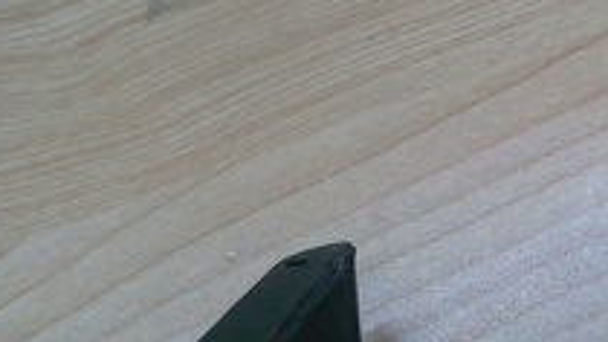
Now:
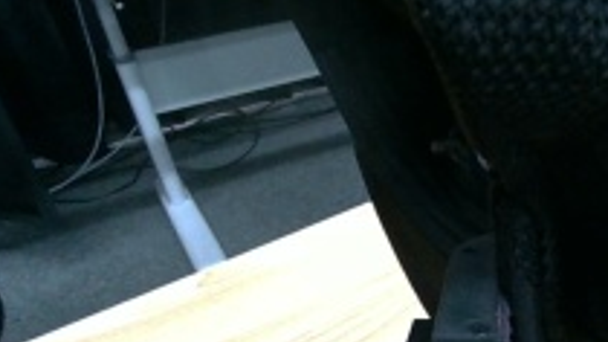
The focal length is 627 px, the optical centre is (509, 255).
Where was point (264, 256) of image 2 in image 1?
out of view
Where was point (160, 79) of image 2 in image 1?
out of view
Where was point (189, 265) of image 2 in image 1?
out of view
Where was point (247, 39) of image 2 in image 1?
out of view
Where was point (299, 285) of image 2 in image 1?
out of view
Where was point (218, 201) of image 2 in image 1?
out of view
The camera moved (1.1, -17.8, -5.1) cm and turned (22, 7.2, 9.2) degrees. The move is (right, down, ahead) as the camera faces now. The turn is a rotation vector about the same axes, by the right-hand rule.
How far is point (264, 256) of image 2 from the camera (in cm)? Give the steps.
Same point in image 1: out of view, so can't triangulate
Depth by eye ≈ 42.3 cm
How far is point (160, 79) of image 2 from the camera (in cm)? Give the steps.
Same point in image 1: out of view, so can't triangulate
Depth by eye ≈ 141.0 cm
